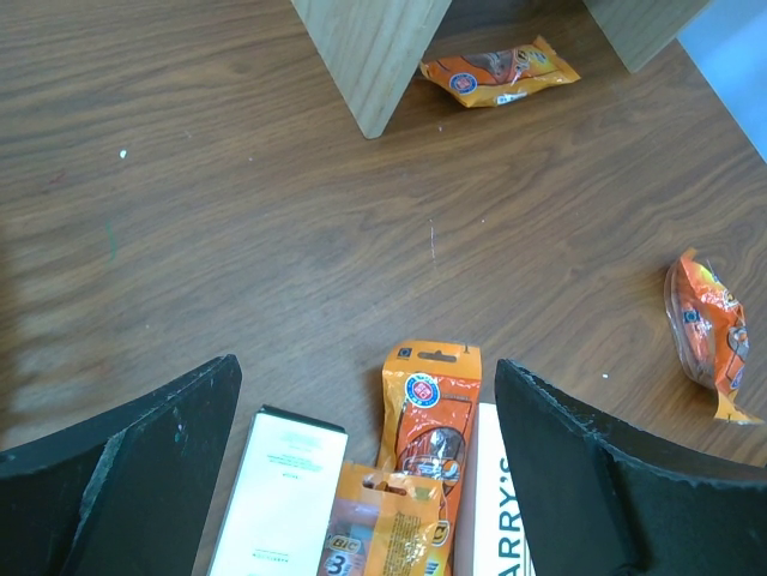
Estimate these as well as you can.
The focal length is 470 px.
- If I tell someone standing where the camera is to look right of the orange snack packet near x=707, y=318 to find the orange BIC packet near x=433, y=378, is that correct advice?
A: no B: yes
- A: no
- To keep the orange BIC packet near x=433, y=378 from colliding with the orange snack packet near x=707, y=318, which sideways direction in the image should it not be moved, left or right?
A: left B: right
- B: right
